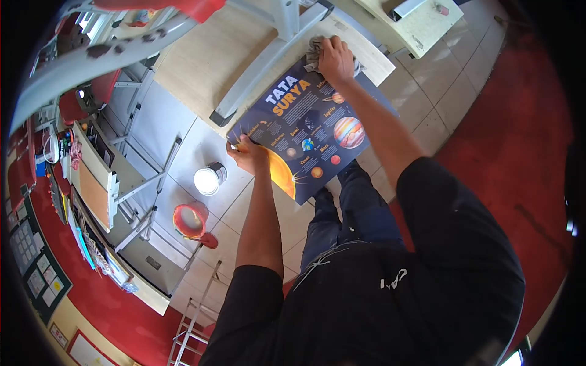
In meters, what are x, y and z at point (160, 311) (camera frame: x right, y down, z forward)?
(-1.099, 1.027, 1.002)

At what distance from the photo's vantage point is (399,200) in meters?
0.260

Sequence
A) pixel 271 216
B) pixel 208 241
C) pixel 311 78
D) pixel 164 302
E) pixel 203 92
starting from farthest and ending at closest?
1. pixel 208 241
2. pixel 164 302
3. pixel 311 78
4. pixel 203 92
5. pixel 271 216

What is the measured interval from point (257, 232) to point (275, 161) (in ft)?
0.768

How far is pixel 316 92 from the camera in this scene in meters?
0.445

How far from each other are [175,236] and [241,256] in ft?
5.335

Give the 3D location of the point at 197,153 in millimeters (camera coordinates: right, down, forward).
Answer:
(-699, -251, 1232)

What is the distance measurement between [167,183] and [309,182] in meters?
1.358

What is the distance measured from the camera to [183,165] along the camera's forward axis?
1.261 metres

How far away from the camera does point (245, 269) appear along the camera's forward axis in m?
0.305

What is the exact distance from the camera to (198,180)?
3.526 feet

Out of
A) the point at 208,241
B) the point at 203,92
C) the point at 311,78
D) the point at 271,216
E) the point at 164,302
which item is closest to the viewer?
the point at 271,216

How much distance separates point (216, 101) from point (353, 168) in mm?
655

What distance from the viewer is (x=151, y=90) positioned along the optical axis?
1.040m

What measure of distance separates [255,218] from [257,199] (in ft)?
0.189

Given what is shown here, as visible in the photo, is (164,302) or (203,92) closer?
(203,92)

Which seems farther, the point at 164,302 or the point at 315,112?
the point at 164,302

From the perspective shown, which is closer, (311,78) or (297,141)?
(297,141)

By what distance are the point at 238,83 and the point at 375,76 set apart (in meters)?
0.370

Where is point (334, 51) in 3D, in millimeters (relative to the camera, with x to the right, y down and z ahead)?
(96, -315, 342)

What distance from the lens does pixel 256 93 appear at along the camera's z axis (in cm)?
45.7

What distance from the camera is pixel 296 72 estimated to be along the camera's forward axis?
693 mm

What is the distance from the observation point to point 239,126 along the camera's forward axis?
0.486 meters
